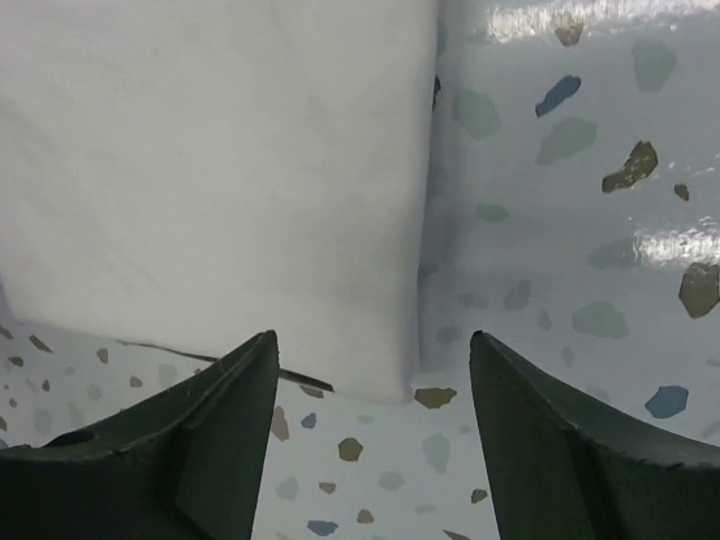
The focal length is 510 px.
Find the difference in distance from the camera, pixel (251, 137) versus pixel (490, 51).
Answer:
The gap is 2.7 centimetres.
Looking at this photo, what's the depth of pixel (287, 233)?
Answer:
Roughly 19.8 centimetres from the viewpoint.
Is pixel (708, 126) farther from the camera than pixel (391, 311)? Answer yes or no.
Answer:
No
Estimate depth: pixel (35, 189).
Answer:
Its depth is about 23.7 centimetres.
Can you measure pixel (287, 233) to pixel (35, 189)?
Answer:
I get 12.8 centimetres.
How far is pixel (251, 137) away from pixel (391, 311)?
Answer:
About 8.3 centimetres apart.
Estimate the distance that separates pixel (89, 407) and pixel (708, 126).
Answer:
Straight line: 34.3 centimetres.
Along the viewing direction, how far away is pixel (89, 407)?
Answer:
About 31.6 centimetres.
